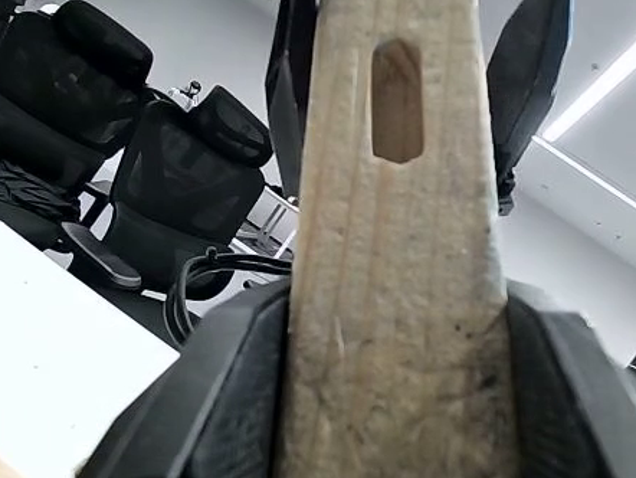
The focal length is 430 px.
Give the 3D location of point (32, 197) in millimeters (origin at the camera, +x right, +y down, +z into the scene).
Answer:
(-830, -120, 1437)

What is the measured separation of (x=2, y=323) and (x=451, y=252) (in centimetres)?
51.1

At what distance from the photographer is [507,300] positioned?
7.4 centimetres

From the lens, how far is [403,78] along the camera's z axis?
3.86 inches

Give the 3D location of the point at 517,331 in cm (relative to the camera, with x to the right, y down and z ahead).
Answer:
(3.4, 1.6, 7.0)

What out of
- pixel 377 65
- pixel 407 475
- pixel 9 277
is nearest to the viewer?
pixel 407 475

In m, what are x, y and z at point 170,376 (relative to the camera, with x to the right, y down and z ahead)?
(-0.020, 0.019, 0.064)

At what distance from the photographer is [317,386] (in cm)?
7.6

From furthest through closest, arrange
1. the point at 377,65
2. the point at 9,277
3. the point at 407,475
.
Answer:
the point at 9,277
the point at 377,65
the point at 407,475

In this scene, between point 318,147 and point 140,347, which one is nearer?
point 318,147

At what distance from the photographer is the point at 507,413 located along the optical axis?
0.227ft

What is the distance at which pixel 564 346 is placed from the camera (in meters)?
0.059

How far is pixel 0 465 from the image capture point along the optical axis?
0.304 meters

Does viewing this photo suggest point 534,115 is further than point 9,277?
No

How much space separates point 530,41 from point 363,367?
0.374 feet

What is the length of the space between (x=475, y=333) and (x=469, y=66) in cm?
5.8

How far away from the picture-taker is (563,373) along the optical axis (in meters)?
0.056

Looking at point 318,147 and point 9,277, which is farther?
point 9,277

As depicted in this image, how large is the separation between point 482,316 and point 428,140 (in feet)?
0.123

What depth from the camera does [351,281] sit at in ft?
0.264

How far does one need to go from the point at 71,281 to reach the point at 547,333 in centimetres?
65.8

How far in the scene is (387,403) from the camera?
7.3cm
